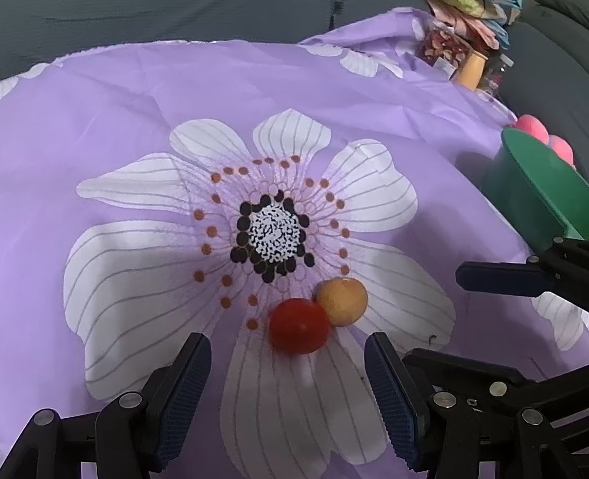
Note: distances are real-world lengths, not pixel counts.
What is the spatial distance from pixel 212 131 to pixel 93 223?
117mm

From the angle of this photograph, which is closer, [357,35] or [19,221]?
[19,221]

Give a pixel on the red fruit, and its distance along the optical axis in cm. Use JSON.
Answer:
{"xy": [298, 326], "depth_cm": 13.8}

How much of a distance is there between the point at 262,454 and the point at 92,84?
0.330 m

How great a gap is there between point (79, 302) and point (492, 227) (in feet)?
0.899

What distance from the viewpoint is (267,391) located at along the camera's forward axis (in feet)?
0.415

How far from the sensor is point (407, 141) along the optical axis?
262mm

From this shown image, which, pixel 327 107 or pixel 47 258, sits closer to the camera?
pixel 47 258

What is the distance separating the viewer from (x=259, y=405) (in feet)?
0.393

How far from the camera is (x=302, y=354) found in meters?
0.140

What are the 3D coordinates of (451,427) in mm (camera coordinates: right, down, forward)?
(39, 46, 61)

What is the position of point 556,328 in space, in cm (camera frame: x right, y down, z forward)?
(20.0, 6.4, 17.3)

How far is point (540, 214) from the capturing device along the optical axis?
7.68 inches

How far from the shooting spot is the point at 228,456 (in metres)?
0.095

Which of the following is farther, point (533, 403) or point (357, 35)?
point (357, 35)

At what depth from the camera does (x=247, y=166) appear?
180 mm

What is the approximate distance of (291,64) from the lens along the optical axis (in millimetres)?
378

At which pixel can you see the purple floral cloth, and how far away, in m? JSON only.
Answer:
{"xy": [36, 212], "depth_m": 0.139}

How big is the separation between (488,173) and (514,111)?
61.4 cm
